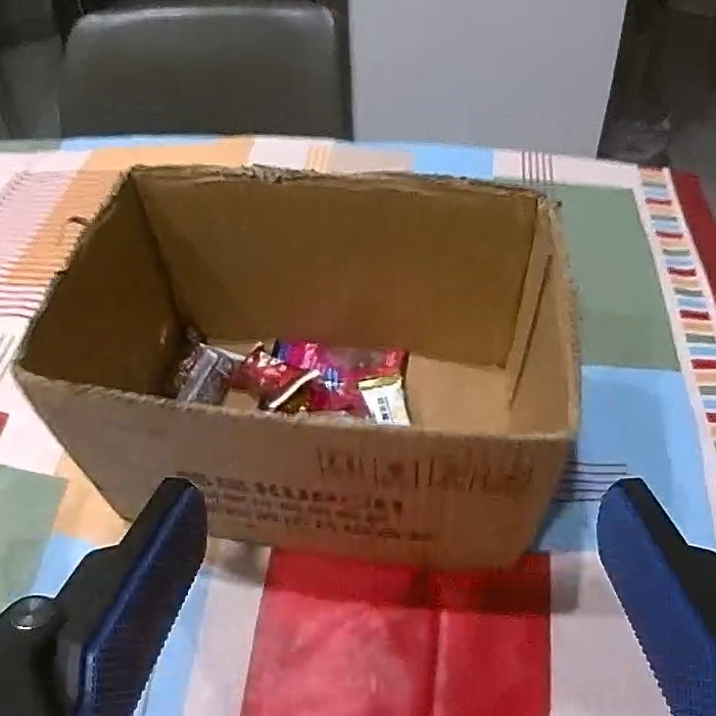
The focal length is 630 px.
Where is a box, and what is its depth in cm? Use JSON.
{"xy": [441, 269], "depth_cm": 35.1}
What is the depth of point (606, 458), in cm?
37.3
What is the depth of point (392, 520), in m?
0.27
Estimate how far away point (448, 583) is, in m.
0.32
